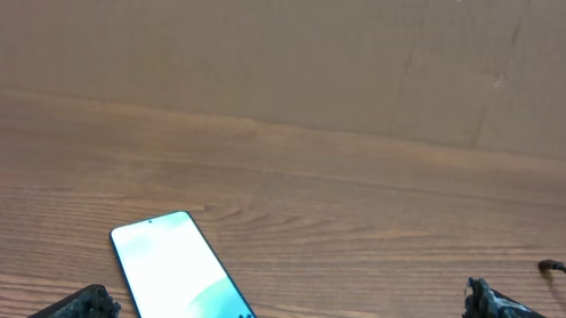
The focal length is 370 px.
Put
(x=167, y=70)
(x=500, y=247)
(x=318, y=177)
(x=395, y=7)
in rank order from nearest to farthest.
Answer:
1. (x=500, y=247)
2. (x=318, y=177)
3. (x=395, y=7)
4. (x=167, y=70)

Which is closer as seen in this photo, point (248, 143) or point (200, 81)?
point (248, 143)

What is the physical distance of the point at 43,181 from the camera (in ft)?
1.35

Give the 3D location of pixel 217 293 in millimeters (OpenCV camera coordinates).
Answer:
(-51, 106, 288)

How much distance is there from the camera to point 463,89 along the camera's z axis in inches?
23.14

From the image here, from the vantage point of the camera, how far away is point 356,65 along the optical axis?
58.1 centimetres

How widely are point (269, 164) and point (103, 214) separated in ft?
0.69

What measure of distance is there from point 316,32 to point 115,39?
309mm

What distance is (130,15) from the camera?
56.7 centimetres

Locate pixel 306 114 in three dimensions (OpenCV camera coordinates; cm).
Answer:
(3.9, -7.4, 62.2)

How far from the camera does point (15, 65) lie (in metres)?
0.61

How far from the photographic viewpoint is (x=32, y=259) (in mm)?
312

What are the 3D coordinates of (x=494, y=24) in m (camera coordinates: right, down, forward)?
(0.312, -0.199, 0.542)

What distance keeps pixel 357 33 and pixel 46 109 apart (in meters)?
0.48

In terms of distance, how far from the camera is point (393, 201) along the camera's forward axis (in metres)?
0.45

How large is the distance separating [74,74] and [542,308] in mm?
698

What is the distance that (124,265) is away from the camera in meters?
0.31

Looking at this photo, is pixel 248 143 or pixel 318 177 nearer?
pixel 318 177

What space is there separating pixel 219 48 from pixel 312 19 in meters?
0.15

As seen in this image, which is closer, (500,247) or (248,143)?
(500,247)

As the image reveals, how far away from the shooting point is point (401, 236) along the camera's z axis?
390mm

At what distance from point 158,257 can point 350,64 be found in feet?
1.34

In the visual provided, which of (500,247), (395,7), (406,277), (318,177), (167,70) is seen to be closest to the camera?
(406,277)
